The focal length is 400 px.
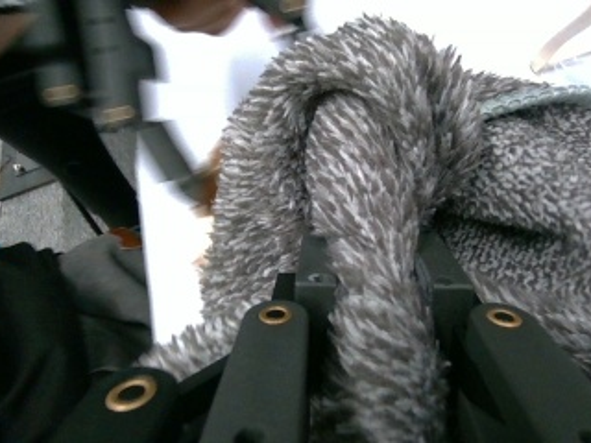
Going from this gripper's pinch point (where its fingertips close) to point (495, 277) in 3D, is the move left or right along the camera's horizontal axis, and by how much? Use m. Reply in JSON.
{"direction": "right", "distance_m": 0.032}

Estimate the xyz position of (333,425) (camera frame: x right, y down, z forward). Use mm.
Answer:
(7, 35, 69)

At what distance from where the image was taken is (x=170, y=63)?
13.81 inches

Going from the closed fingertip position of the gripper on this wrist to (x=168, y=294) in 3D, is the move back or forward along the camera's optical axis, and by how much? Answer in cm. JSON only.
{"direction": "forward", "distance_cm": 14.8}

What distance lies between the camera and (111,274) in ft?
1.214

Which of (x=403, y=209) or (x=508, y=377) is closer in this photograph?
(x=508, y=377)

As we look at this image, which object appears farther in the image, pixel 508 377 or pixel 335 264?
pixel 335 264

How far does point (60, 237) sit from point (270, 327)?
1293 mm

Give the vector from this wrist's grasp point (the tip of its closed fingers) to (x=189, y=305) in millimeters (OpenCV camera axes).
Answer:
(-82, 45, 142)

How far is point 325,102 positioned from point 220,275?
4.7 centimetres

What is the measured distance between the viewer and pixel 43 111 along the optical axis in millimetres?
396

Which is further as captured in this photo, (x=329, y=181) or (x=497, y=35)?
(x=497, y=35)

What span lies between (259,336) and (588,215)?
0.075 metres

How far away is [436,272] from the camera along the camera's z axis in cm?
7.9

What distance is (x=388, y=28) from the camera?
8.6 centimetres

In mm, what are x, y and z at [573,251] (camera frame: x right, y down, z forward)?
(63, 7, 86)

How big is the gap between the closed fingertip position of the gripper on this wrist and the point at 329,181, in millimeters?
31

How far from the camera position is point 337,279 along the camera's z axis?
80mm

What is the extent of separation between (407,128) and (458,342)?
44mm

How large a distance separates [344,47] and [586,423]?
7.7 cm

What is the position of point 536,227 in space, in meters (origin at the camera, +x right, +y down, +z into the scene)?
(0.056, 0.001, 0.089)

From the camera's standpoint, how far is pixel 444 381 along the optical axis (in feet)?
0.231

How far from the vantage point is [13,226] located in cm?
123.9

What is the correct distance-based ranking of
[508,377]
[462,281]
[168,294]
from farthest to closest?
[168,294] → [462,281] → [508,377]

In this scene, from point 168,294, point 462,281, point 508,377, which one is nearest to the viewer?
point 508,377

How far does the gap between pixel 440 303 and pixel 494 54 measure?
0.267m

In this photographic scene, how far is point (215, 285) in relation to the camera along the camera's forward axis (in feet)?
0.316
